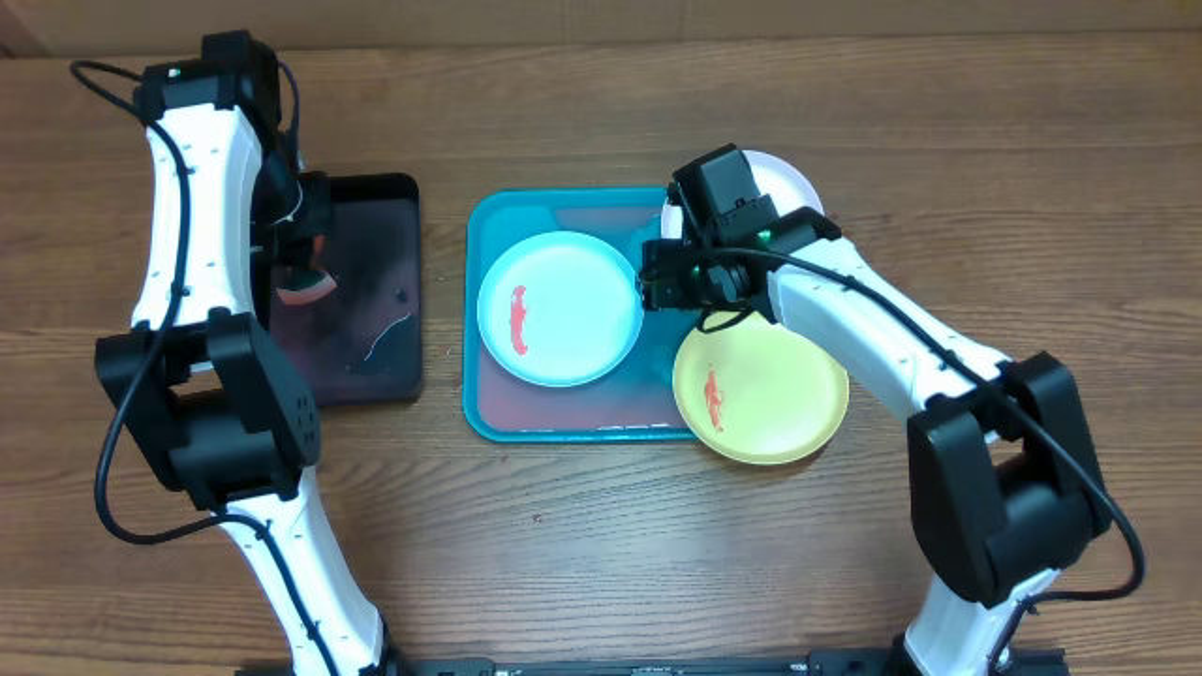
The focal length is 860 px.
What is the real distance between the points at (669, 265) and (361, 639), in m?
0.41
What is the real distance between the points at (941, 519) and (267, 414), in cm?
40.2
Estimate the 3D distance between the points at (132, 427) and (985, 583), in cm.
50.1
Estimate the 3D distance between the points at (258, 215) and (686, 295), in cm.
38.4
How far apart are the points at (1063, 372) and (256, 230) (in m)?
0.64
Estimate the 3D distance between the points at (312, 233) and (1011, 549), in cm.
60.5
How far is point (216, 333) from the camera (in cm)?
50.0
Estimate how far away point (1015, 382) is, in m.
0.49
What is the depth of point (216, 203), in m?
0.55
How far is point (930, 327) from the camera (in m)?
0.53
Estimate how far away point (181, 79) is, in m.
0.60
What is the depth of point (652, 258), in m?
0.82
